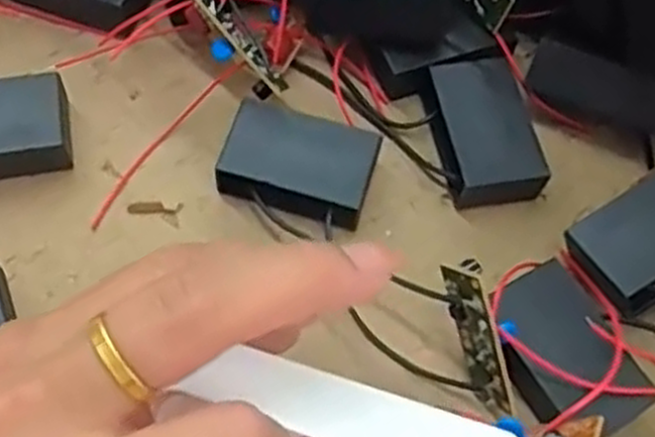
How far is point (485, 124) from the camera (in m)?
0.26
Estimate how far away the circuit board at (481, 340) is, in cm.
22.1
